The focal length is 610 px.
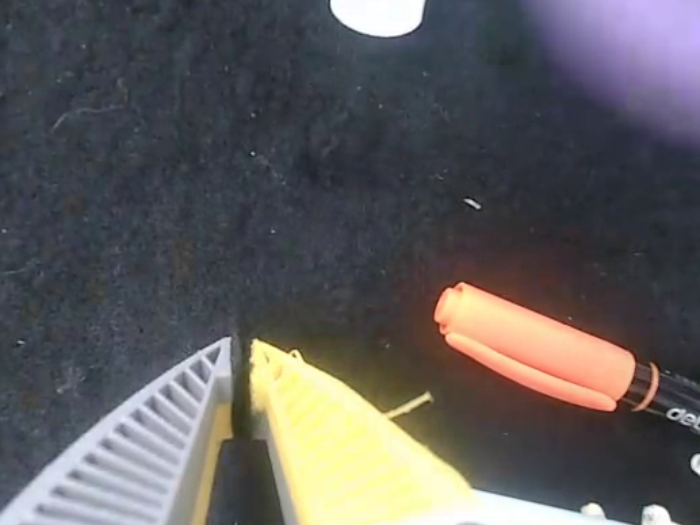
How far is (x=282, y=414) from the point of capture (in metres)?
0.10

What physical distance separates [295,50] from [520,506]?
0.11 meters

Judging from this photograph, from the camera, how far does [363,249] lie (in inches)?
5.43

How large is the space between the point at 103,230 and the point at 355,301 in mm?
58

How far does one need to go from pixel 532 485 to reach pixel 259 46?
114mm

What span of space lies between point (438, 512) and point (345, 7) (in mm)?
109

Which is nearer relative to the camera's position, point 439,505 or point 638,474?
point 439,505

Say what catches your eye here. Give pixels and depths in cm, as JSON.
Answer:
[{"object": "orange pen", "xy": [527, 348], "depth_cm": 13.0}, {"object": "bare black table", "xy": [95, 138], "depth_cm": 13.5}]

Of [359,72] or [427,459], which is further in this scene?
[359,72]

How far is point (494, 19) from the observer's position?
0.14m

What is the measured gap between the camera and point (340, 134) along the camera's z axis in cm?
13.9

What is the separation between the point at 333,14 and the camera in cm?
14.0

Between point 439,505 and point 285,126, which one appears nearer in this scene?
point 439,505

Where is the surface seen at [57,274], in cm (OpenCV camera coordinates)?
(-6.5, 0.3, 13.3)

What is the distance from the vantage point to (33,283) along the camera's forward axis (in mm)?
133

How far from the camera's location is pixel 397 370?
0.449ft

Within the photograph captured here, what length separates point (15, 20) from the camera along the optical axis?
0.445ft

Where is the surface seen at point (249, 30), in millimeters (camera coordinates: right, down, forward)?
(-23, -53, 139)
